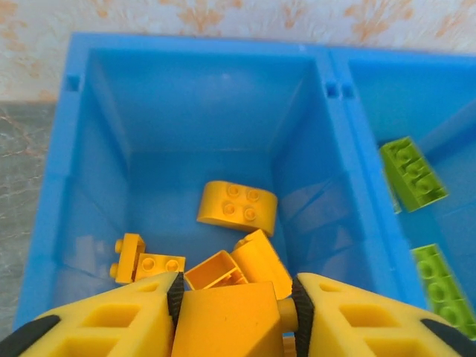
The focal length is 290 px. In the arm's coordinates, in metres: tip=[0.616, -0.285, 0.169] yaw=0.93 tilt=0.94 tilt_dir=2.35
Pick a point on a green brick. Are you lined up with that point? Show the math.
Green brick: at (419, 187)
Going straight down, the gripper lands at: (238, 287)
Error right in the image ≈ 0.185 m
Error up in the image ≈ 0.098 m
Image right, in the arm's axes = (cos(yaw), sin(yaw)) = (cos(0.93), sin(0.93)) = (0.598, 0.802)
Image up, in the arm's axes = (-sin(yaw), cos(yaw)) = (-0.802, 0.598)
Move = error right × image right + error up × image up = 0.185 × (0.598, 0.802) + 0.098 × (-0.802, 0.598) = (0.032, 0.207) m
Target = tip + move = (0.616, -0.285) + (0.032, 0.207) = (0.648, -0.078) m
Length of the move = √(0.032² + 0.207²) = 0.209 m
Lined up (within 0.02 m)? 0.209 ≥ 0.02, so no
